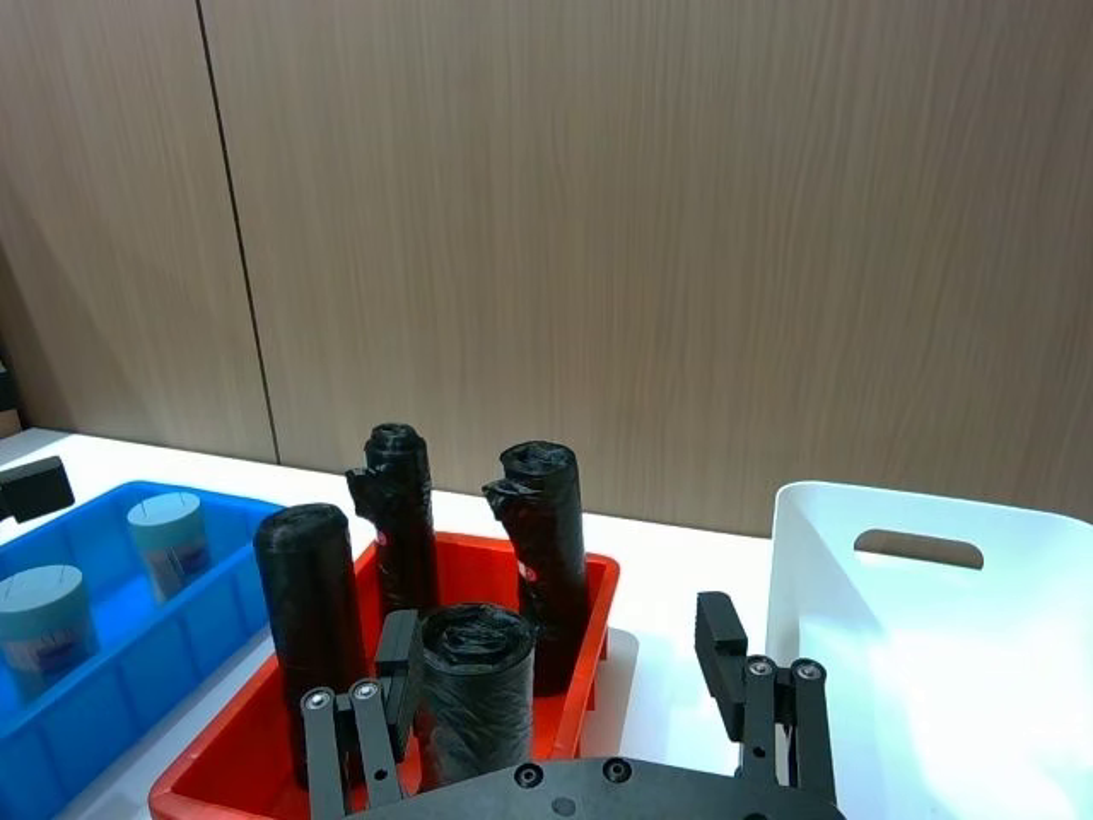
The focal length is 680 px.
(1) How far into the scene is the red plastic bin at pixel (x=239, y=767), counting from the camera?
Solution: 33.5 centimeters
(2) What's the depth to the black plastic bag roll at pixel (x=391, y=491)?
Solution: 42.5 centimeters
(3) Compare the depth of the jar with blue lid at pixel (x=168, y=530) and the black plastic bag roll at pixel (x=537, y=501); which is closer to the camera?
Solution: The black plastic bag roll
